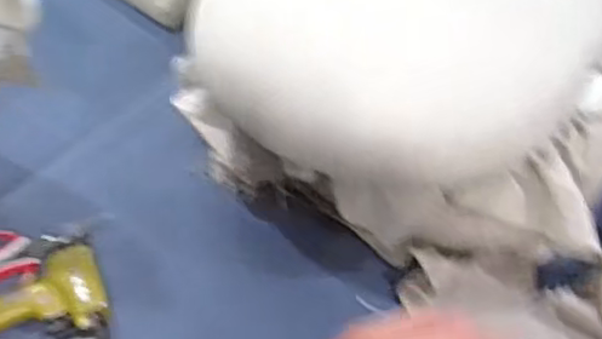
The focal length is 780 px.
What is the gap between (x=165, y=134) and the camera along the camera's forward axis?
3.364 ft

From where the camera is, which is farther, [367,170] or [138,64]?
[138,64]

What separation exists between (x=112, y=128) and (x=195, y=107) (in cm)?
11.4

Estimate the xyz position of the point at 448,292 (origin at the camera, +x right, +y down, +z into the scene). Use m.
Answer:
(0.164, 0.137, 0.873)

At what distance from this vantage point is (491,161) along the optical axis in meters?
0.84

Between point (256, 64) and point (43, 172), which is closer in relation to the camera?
point (256, 64)

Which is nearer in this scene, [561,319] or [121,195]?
[561,319]

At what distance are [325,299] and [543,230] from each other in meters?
0.25

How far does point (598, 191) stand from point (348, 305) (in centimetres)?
30.8

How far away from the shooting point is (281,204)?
3.039 ft

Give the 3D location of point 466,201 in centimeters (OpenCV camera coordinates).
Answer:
(18.0, 3.5, 85.3)

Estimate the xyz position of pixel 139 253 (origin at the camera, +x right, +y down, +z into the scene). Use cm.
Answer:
(-18.8, 9.8, 90.3)

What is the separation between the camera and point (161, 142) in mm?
1018

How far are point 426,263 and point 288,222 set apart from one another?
168 millimetres

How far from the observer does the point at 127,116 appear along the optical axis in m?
1.03

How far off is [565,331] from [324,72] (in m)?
0.38

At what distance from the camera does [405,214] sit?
86.8 cm

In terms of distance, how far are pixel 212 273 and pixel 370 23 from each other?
1.091 feet

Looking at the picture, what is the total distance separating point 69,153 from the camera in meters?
1.00

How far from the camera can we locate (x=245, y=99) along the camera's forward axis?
826 mm

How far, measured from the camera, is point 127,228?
92.8 cm
